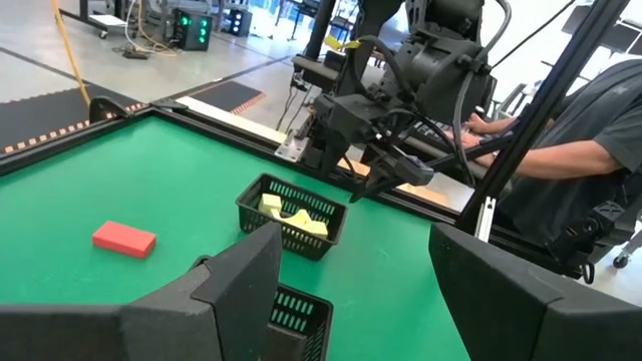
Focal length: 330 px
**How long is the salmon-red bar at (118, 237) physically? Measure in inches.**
2.7 inches.

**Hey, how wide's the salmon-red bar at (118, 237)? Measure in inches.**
1.3 inches.

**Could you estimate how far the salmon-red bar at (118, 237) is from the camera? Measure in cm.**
39.8 centimetres.

